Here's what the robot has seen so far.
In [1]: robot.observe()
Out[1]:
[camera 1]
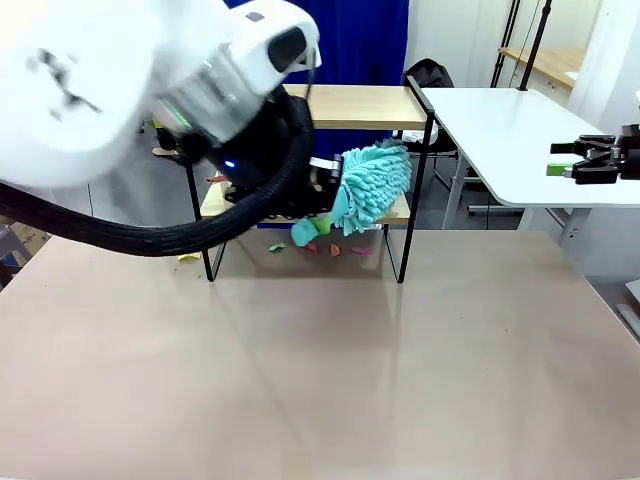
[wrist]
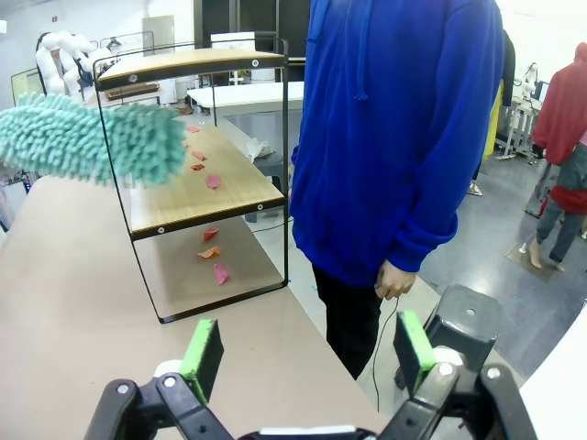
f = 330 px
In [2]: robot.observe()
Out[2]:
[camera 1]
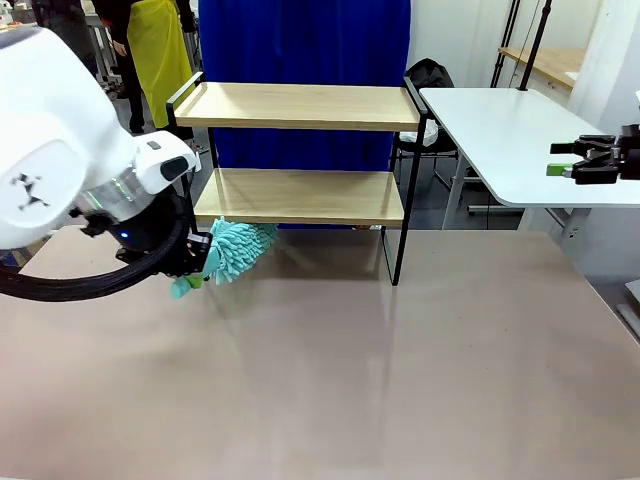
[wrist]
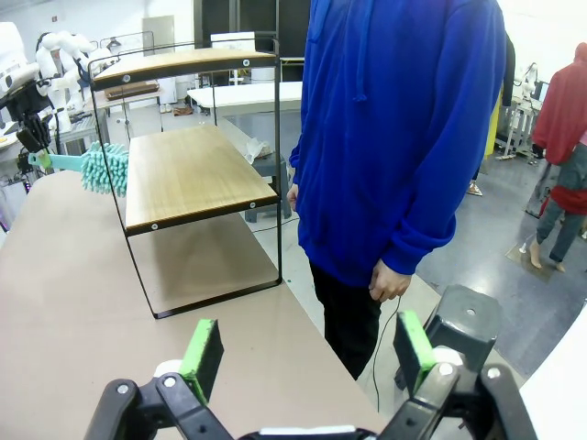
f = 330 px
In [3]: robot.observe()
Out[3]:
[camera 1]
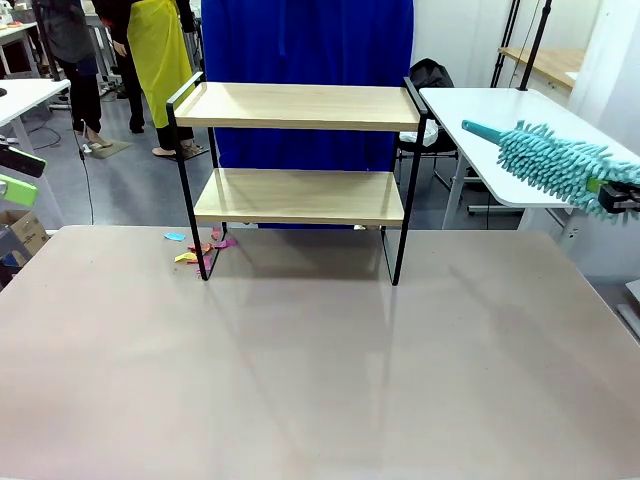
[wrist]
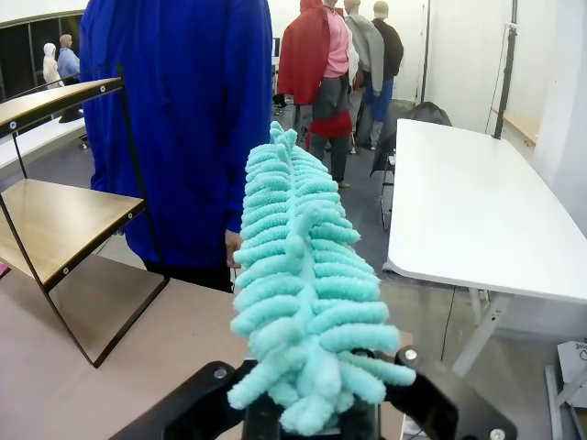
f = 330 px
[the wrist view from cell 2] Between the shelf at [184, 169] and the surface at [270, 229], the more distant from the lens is the surface at [270, 229].
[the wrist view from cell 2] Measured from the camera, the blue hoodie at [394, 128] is 50.7 cm away.
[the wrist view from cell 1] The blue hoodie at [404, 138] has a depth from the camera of 49.1 cm.
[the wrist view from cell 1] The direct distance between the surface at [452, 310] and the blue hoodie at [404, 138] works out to 81.2 cm.
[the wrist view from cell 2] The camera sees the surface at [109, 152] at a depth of 59.8 cm.
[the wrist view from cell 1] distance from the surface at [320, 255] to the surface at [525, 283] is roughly 171.4 cm
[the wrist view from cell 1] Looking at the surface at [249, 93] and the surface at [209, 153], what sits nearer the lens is the surface at [209, 153].
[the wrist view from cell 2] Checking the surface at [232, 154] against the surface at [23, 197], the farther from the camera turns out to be the surface at [23, 197].
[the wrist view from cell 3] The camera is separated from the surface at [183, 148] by 61.4 cm.
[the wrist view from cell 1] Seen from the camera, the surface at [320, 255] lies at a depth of 73.3 cm.
